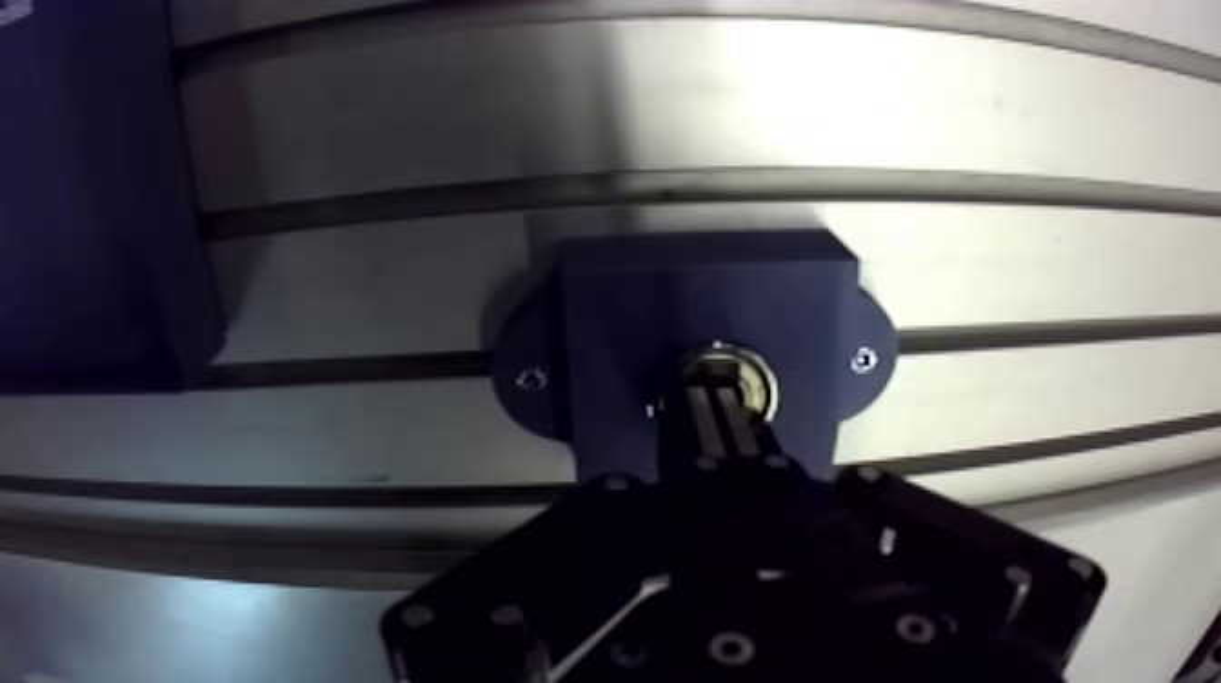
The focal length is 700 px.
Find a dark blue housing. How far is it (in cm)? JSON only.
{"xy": [627, 318], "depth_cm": 17.1}
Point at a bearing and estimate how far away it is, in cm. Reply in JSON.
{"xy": [753, 378], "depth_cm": 17.3}
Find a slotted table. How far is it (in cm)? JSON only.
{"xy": [1018, 162], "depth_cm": 17.3}
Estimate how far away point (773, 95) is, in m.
0.168
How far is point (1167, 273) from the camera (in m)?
0.189
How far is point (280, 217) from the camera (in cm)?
18.8
